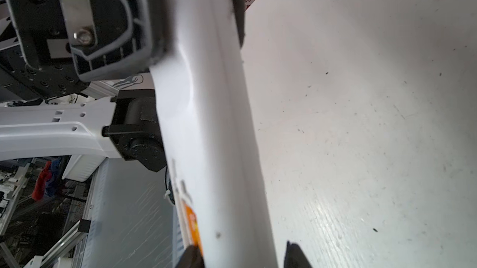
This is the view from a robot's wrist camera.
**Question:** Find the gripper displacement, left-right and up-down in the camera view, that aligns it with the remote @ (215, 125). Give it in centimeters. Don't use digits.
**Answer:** left one centimetre, up six centimetres

